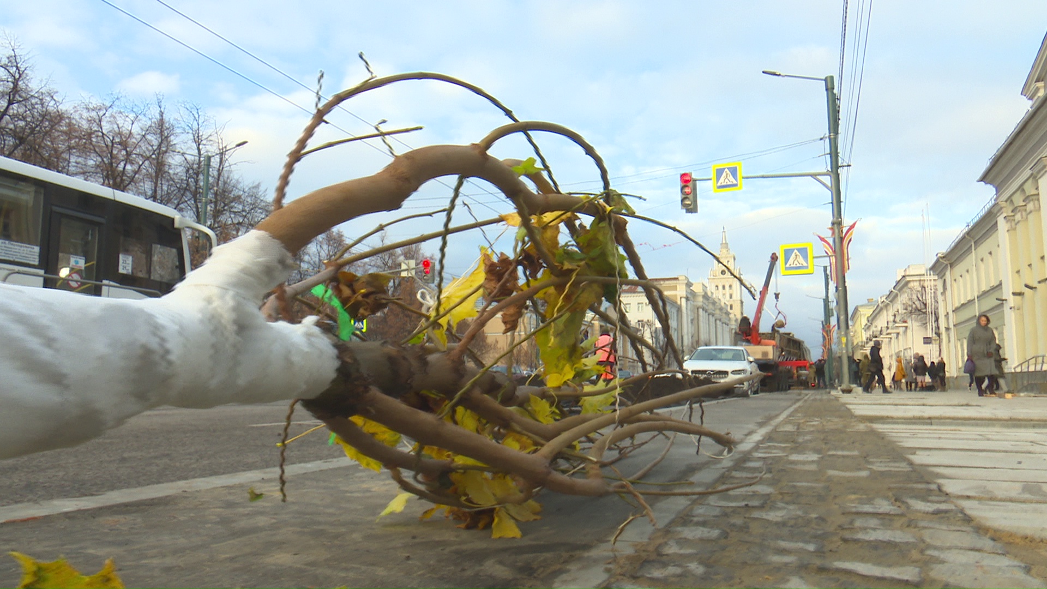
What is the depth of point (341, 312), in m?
2.17
